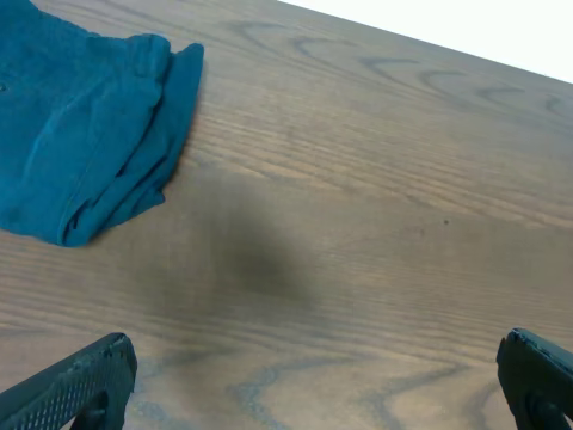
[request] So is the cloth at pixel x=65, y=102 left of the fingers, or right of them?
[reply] left
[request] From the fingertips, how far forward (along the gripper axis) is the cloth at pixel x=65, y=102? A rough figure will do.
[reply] 12 in
